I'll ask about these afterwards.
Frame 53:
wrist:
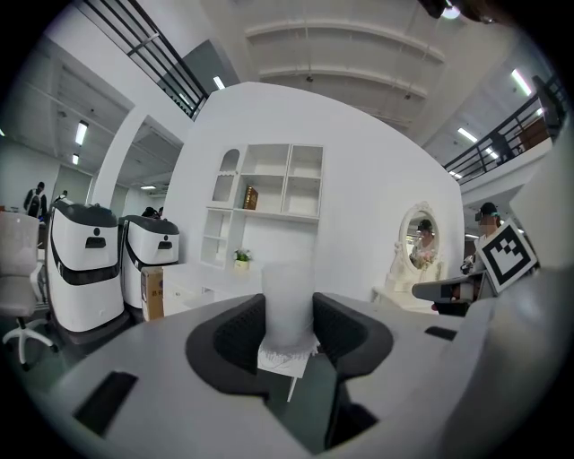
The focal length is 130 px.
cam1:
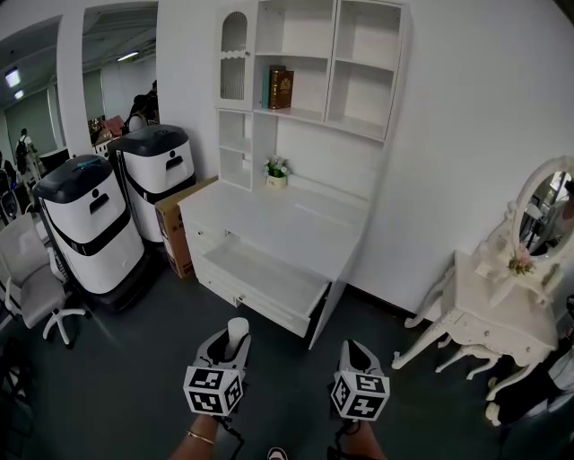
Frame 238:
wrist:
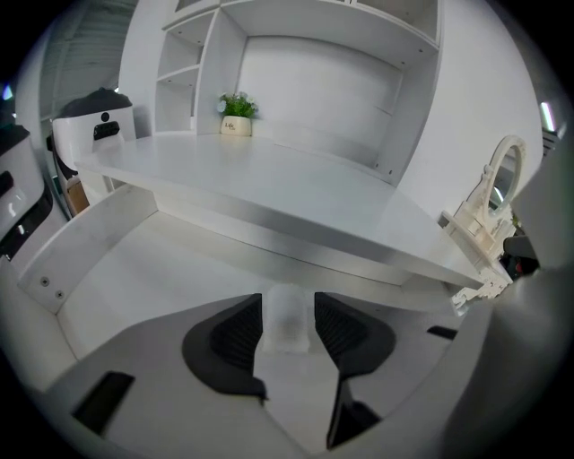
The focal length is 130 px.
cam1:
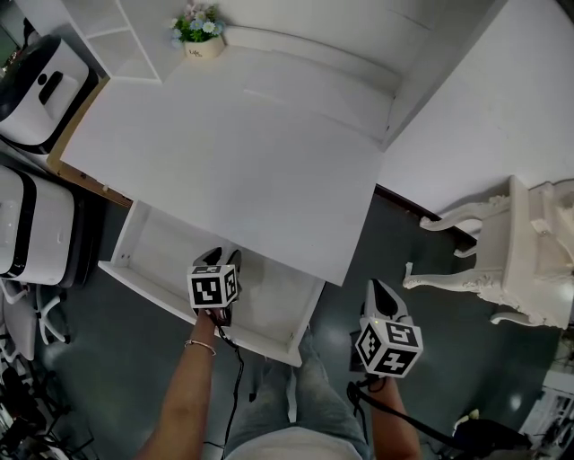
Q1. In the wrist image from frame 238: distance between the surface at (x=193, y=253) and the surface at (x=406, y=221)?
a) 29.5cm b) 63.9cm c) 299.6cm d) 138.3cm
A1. a

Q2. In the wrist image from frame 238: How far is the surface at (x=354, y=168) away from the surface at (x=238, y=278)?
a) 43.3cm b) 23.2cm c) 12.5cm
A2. a

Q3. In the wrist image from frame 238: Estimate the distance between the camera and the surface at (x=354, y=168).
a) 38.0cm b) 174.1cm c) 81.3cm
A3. a

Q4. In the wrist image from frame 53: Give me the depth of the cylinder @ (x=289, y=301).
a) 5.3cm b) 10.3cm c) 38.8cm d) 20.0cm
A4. b

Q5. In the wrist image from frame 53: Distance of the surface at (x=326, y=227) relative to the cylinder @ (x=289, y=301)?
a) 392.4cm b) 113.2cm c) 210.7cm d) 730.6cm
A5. b

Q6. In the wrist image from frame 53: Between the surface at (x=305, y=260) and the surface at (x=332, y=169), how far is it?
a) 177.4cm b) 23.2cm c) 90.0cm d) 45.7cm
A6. c

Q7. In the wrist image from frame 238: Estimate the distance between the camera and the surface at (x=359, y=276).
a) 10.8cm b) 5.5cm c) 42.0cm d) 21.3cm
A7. d

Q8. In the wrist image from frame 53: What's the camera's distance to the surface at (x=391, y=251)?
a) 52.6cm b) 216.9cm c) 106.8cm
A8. c

